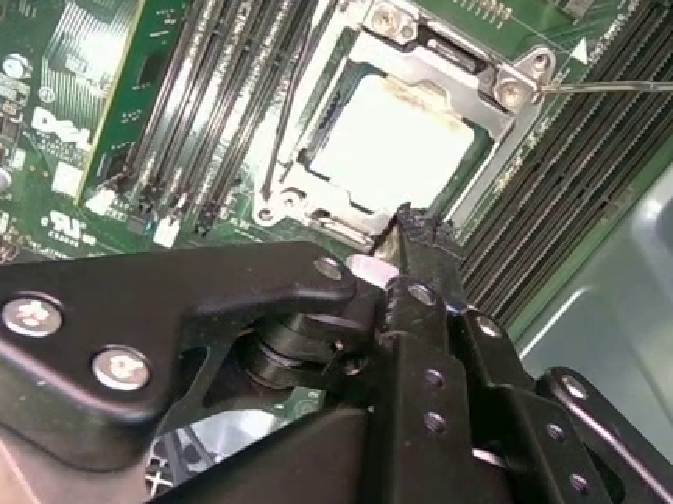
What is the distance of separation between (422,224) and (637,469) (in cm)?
8.2

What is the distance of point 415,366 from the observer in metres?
0.092

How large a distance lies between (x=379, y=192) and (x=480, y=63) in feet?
0.177

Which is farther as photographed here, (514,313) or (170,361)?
(514,313)

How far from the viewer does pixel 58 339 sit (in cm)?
7.0

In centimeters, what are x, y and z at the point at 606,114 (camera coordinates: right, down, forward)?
(9.1, -4.6, 20.5)

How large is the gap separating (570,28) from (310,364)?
0.478 ft

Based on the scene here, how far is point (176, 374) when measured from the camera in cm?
7.5

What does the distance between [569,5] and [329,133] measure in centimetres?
8.3

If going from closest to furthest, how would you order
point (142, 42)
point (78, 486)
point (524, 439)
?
point (78, 486) → point (524, 439) → point (142, 42)

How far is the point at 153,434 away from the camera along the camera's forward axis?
7.1 cm

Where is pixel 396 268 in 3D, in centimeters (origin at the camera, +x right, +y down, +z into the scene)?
(1.4, 0.4, 14.0)

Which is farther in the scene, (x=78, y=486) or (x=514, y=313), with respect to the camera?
(x=514, y=313)

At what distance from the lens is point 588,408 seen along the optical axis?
0.109 m

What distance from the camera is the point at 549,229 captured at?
22.8 centimetres

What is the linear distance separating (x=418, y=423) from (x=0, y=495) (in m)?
0.049

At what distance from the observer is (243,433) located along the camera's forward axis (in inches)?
12.28

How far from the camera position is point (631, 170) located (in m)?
0.216

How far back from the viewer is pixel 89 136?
220 millimetres

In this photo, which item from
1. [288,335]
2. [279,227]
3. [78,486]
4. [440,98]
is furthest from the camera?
[279,227]

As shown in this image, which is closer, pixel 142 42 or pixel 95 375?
pixel 95 375

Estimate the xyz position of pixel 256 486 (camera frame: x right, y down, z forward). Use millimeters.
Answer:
(-9, 26, 67)

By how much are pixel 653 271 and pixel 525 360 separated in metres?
0.068
